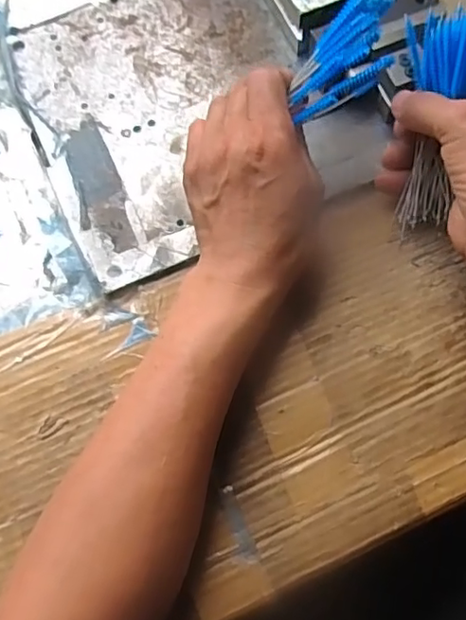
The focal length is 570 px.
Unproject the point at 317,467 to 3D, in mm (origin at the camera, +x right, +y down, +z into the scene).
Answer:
(53, 98, 352)

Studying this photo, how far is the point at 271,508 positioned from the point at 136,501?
93 mm

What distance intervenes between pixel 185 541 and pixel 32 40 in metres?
0.39

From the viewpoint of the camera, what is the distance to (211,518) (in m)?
0.35

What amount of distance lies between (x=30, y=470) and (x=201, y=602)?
13.1cm

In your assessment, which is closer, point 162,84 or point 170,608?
point 170,608

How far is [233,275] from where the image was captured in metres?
0.34

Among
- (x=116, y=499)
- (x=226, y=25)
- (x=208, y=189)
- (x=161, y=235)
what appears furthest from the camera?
(x=226, y=25)

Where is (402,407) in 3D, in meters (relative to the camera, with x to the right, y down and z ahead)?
(0.109, 0.063, 0.360)

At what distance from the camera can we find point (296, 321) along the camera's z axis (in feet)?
1.24

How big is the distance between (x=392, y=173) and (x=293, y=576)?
0.27 meters

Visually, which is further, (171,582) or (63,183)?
(63,183)

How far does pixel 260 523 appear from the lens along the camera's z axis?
0.34m

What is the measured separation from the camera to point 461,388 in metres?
0.36

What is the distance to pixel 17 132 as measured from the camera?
0.45 meters

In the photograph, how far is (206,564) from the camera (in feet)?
1.11

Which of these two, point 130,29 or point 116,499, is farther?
point 130,29

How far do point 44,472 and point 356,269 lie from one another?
0.785ft

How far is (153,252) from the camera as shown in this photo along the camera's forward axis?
15.59 inches

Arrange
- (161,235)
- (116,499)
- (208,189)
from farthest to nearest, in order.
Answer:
1. (161,235)
2. (208,189)
3. (116,499)

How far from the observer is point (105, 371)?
379 mm

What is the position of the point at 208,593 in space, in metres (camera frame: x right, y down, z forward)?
(-0.014, 0.166, 0.334)

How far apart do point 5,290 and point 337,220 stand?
0.23 meters
